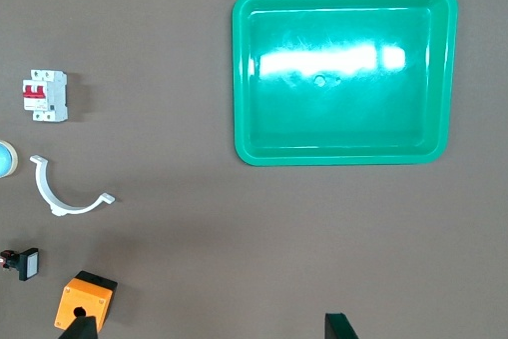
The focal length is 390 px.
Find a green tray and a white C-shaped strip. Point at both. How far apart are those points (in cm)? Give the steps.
Green tray: at (341, 69), depth ≈ 60.8 cm
White C-shaped strip: at (58, 208), depth ≈ 65.8 cm
Difference across the image ≈ 52.1 cm
Depth difference = 65.8 − 60.8 = 5.0 cm
Total distance = √(difference across the image² + depth difference²) = √(52.1² + 5.0²) = 52.3 cm
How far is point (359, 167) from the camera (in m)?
0.637
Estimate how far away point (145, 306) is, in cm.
70.4
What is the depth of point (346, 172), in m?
0.640
